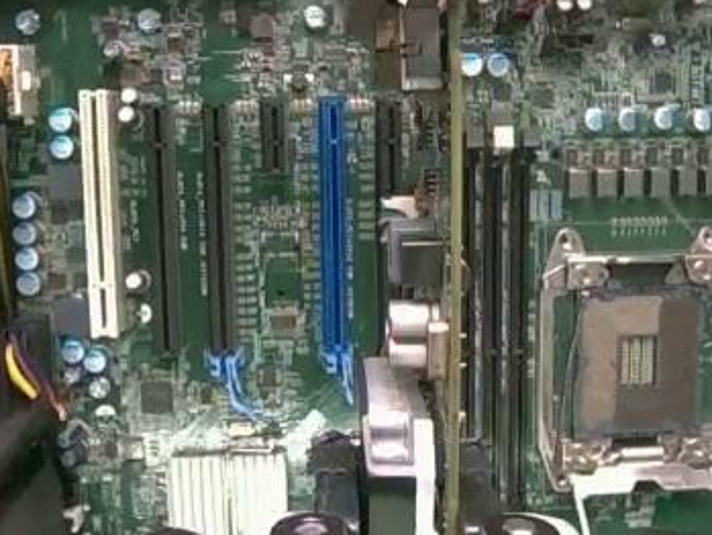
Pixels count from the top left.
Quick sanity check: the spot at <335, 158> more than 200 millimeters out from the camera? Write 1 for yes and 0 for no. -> 1
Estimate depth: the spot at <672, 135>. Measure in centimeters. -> The depth is 29.8 centimeters.
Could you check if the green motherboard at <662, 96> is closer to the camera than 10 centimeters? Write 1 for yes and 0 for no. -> 0
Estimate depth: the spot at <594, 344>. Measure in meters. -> 0.307 meters or so.
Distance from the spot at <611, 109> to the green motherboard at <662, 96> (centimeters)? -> Approximately 2.0 centimeters.
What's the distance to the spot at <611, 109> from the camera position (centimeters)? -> 29.5 centimeters from the camera.
